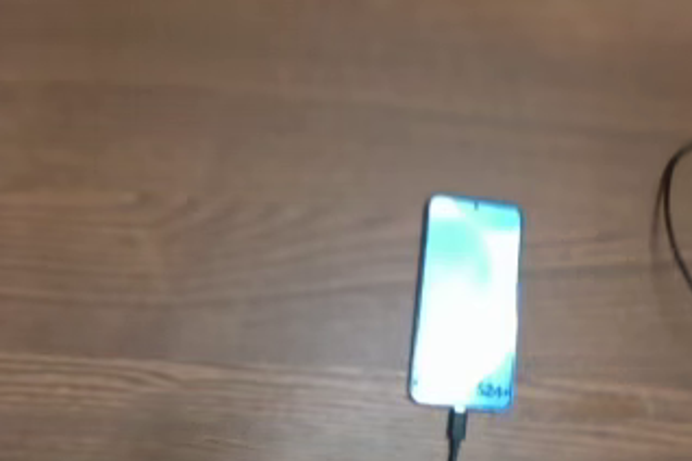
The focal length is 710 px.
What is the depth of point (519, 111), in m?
0.57
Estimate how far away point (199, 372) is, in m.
0.49
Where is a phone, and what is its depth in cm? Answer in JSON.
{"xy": [466, 296], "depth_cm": 52.4}
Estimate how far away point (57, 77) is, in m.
0.51
